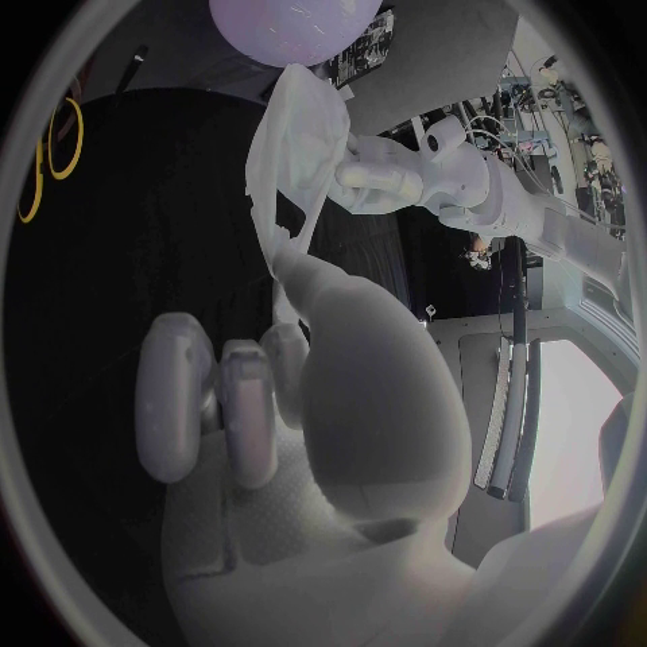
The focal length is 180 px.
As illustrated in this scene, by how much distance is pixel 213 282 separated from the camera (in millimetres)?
495

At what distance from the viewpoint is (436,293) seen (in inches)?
93.27

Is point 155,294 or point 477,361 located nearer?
point 155,294

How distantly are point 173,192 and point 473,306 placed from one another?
3.241 meters

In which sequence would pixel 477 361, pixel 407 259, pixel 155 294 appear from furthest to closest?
pixel 407 259, pixel 477 361, pixel 155 294

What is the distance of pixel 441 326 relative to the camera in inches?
92.30

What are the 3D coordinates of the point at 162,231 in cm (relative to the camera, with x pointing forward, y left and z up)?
(37.0, 43.1, 20.3)

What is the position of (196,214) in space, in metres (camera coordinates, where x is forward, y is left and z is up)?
(0.440, 0.368, 0.261)

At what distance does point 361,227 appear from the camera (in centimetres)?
132.4

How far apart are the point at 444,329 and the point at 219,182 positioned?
2.841m

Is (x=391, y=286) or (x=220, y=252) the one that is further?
(x=391, y=286)

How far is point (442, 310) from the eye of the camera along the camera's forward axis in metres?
2.398

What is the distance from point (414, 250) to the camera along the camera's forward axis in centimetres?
232.0

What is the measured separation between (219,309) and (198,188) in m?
0.320

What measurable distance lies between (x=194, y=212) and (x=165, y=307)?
24.3 centimetres

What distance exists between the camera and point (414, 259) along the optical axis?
7.761 feet

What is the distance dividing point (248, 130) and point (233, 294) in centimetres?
55.7

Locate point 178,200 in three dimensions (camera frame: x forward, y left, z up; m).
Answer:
(0.395, 0.410, 0.289)

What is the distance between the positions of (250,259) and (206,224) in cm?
17.7

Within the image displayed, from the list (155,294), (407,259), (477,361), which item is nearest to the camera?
(155,294)

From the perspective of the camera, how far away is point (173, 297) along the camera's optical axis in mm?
403

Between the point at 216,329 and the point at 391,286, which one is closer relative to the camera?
the point at 216,329

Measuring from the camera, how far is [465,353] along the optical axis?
1764 millimetres
